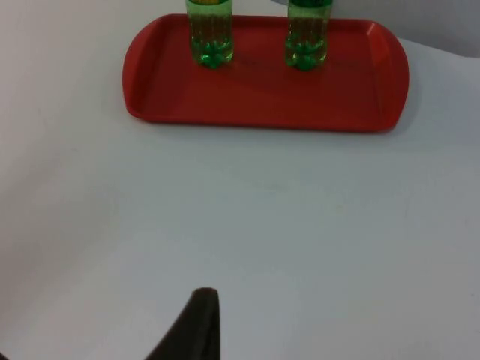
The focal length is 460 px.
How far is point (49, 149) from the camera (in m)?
0.570
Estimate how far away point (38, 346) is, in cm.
40.7
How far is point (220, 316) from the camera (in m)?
0.421
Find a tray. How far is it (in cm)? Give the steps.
Position in the image: (262, 97)
Opposite edges: (123, 67), (409, 78)
Size in the image = sqrt((409 - 123)^2 + (78 - 67)^2) = 286 px
Real size ≈ 38.5 cm
Depth = focal length * real size / size in the image = 460 * 38.5 / 286 = 61.9 cm
